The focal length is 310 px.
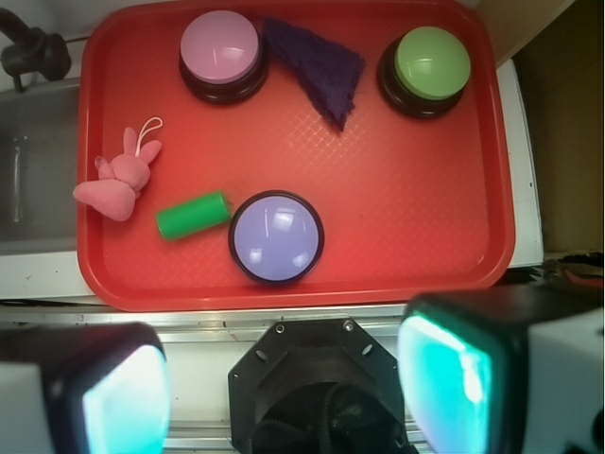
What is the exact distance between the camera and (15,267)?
1.025 feet

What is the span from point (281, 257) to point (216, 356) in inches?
4.83

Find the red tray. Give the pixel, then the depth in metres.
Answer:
(416, 188), 0.322 metres

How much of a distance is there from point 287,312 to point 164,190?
176 mm

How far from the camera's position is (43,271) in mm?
312

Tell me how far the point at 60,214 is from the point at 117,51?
191 millimetres

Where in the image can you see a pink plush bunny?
(117, 181)

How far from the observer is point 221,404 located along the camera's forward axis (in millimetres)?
297

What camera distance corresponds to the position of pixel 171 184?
32.0 centimetres

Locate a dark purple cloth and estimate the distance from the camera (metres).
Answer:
(317, 71), 0.312 metres

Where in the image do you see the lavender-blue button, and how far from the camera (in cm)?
[276,236], 26.9 cm

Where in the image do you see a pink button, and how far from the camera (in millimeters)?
[222,52], 302 millimeters

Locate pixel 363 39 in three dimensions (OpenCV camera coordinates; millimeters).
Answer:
(83, -209, 329)

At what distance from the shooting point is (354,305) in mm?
306

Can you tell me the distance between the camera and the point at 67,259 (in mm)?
313

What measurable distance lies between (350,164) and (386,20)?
0.167 meters

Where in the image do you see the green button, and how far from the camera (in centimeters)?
[427,65], 29.3 centimeters

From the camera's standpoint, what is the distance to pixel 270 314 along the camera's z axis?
0.302m

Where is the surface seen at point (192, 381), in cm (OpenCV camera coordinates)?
(-9.3, 14.6, 29.9)

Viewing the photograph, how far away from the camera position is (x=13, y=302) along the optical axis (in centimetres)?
31.1
